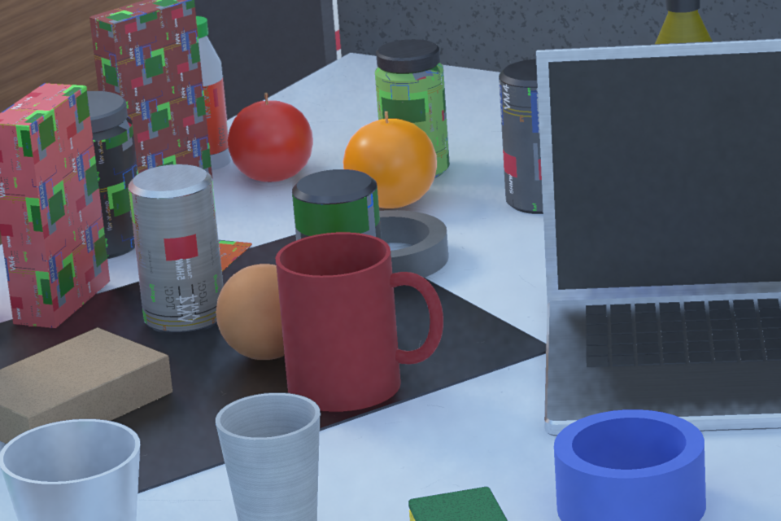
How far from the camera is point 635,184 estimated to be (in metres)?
2.002

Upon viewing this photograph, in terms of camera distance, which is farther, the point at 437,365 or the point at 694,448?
the point at 437,365

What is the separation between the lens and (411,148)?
2.225 m

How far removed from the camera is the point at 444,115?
2310mm

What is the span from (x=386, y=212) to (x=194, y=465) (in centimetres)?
42.6

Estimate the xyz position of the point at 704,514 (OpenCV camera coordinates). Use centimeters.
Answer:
(20.9, 16.9, 171.2)

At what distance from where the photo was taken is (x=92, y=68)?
8.742ft

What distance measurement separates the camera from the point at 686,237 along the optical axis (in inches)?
78.97

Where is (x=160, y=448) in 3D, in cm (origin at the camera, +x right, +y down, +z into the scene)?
(-16.6, 13.6, 185.4)

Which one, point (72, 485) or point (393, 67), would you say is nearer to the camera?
point (72, 485)

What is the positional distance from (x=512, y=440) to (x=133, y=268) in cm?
47.6

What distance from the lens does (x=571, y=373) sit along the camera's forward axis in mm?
1900

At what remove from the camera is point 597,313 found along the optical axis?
1.994 metres

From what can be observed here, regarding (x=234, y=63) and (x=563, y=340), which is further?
(x=234, y=63)

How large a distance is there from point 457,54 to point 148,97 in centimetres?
43.0

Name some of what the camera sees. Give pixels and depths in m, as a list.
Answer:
- jar (414, 90): 2.279 m

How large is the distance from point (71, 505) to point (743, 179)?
25.04 inches

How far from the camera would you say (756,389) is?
1.853 meters
